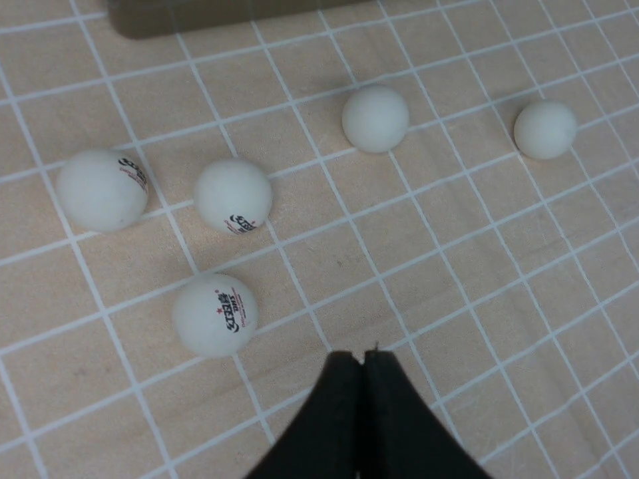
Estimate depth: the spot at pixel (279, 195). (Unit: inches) 13.8
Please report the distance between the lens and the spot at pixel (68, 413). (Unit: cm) 28.0
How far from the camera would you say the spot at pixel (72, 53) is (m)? 0.336
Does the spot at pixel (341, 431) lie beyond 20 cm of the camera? Nope
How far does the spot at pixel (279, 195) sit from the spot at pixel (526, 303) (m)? 0.175
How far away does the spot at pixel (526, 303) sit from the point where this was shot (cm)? 38.6
